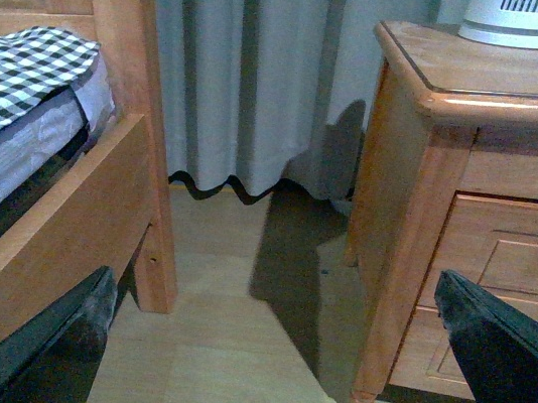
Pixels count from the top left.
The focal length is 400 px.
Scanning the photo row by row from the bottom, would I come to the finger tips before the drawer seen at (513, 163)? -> Yes.
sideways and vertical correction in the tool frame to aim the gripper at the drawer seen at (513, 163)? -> 23.1 cm right / 7.7 cm down.
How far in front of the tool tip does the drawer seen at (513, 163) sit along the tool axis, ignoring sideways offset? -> Roughly 23.8 cm.
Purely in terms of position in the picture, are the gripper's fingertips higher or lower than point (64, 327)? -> Higher.
